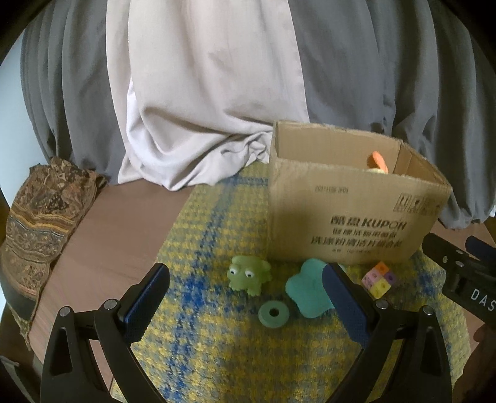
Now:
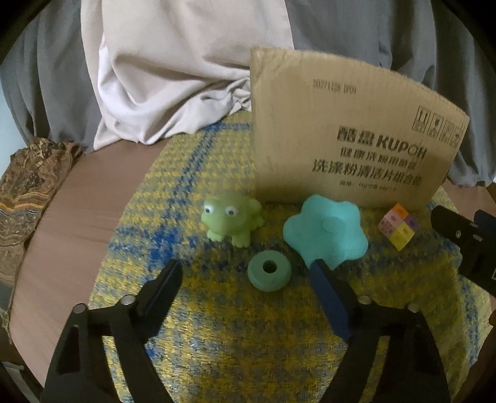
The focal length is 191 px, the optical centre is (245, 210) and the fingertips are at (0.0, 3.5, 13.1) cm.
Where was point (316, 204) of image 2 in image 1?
[312, 266]
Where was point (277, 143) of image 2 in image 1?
[286, 226]
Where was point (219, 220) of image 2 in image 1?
[241, 279]
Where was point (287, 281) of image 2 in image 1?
[285, 321]
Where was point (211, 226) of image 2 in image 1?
[234, 282]
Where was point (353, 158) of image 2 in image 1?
[343, 235]
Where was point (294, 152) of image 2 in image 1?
[297, 231]
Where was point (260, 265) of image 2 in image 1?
[267, 311]
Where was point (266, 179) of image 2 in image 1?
[275, 247]
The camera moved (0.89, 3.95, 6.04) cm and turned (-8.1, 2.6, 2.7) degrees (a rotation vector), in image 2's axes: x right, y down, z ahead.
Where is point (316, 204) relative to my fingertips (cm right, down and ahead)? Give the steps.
Match in image 1: (312, 266)
Lens distortion: too large to triangulate
Depth by eye ≈ 16.8 cm
Right of the camera ≈ 6.6 cm
Down from the camera ≈ -0.6 cm
From the fingertips = (right, down, depth) - fingertips = (6.6, -0.6, 16.8) - (0.0, 3.5, 13.1) = (6.6, -4.1, 3.7) cm
Between the fingers? no
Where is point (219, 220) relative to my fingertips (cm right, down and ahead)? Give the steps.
Match in image 1: (241, 279)
Lens distortion: too large to triangulate
Depth by eye ≈ 14.6 cm
Right of the camera = (x - centre x) × depth / focal length = (219 - 245) × 14.6 / 191 = -2.0 cm
Down from the camera = (y - centre y) × depth / focal length = (220 - 210) × 14.6 / 191 = 0.8 cm
From the fingertips = (right, down, depth) - fingertips = (-2.0, 0.8, 14.6) - (0.0, 3.5, 13.1) = (-2.0, -2.7, 1.5) cm
Between the fingers? no
